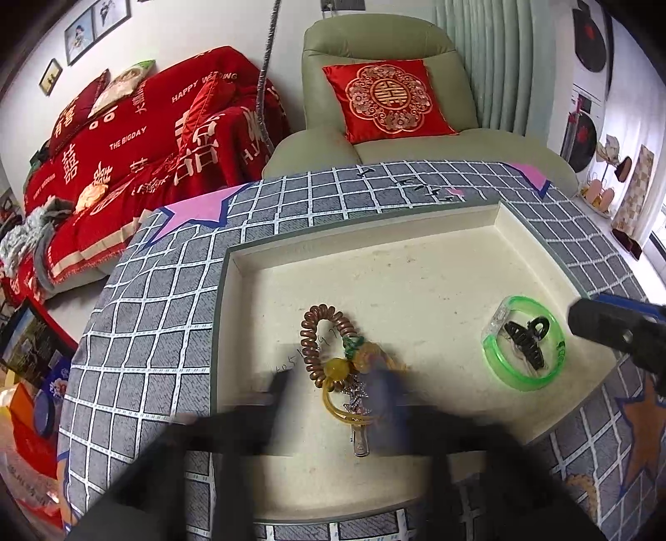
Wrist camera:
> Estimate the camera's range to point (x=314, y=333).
~16.5 centimetres
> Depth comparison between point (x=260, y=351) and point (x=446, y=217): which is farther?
point (x=446, y=217)
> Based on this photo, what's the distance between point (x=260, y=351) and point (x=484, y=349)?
~15.7 centimetres
